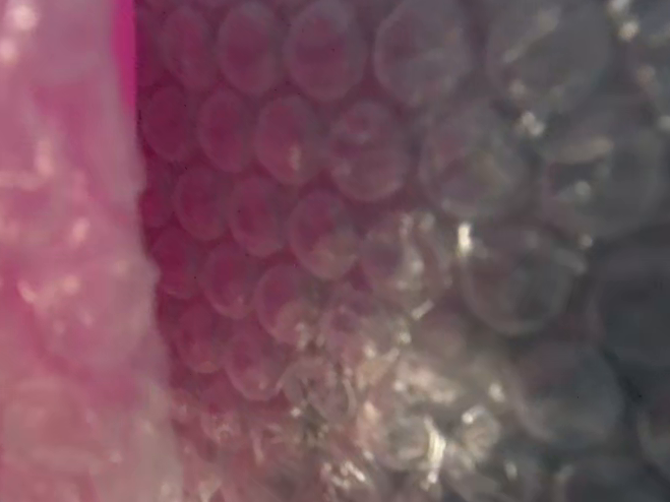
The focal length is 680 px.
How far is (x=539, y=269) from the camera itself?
7.0cm

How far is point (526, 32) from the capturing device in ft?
0.226

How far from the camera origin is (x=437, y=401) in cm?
7.8

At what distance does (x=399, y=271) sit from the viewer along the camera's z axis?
0.077 meters

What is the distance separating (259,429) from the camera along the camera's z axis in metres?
0.092

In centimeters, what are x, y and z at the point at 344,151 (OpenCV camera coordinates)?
(0.0, -1.0, 7.7)

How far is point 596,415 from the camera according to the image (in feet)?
0.231

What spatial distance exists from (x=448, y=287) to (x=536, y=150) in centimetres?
1.4

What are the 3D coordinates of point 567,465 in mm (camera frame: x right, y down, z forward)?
(20, 19, 73)

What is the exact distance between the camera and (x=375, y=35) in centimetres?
7.5

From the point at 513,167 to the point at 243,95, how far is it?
31mm

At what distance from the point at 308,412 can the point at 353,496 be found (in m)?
0.011

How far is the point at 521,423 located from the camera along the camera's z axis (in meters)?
0.074

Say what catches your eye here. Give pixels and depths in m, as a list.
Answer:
- wrap (621, 255): 0.066 m

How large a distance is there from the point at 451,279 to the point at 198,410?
42 millimetres
